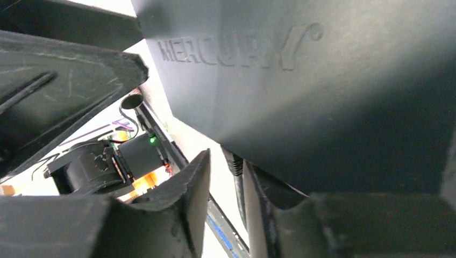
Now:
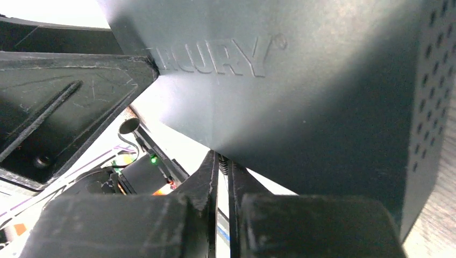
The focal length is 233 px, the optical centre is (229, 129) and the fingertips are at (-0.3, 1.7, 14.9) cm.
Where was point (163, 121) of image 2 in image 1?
[169, 103]
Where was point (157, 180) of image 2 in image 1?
[153, 161]
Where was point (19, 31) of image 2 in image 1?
out of view
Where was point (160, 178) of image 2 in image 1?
[156, 159]
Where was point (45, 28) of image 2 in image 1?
out of view
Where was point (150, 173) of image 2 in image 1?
[147, 153]
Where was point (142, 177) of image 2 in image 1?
[137, 156]
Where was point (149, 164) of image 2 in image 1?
[147, 144]
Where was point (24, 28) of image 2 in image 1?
out of view
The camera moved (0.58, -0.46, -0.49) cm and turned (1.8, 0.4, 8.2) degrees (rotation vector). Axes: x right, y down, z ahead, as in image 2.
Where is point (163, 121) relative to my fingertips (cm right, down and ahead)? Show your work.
Match in image 1: (169, 103)
Lens distortion: small
Corrected for the turn = (169, 103) rotated by (-1.8, -0.4, -8.2) degrees = (165, 119)
Disparity in x = 165 − 163 = 2 px, too small to triangulate
Depth by eye ≈ 16.2 cm
Right of the camera = (x − centre x) × depth ÷ focal length = (163 − 229) × 16.2 ÷ 233 = -4.6 cm
Down from the camera = (y − centre y) × depth ÷ focal length = (121 − 129) × 16.2 ÷ 233 = -0.6 cm
Offset = (right, down, depth) − fingertips = (-4.6, -0.6, 16.2) − (-0.3, 1.7, 14.9) = (-4.3, -2.3, 1.3) cm
Between the fingers? no
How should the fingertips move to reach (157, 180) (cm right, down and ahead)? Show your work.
Match in image 1: (153, 161)
Lens distortion: small
Corrected for the turn = (153, 161) rotated by (-1.8, -0.4, -8.2) degrees = (157, 179)
Disparity in y = 179 − 180 = -1 px, too small to triangulate
Depth by eye ≈ 37.0 cm
Right of the camera = (x − centre x) × depth ÷ focal length = (157 − 229) × 37.0 ÷ 233 = -11.4 cm
Down from the camera = (y − centre y) × depth ÷ focal length = (180 − 129) × 37.0 ÷ 233 = 8.1 cm
Offset = (right, down, depth) − fingertips = (-11.4, 8.1, 37.0) − (-0.3, 1.7, 14.9) = (-11.1, 6.4, 22.1) cm
Between the fingers? no
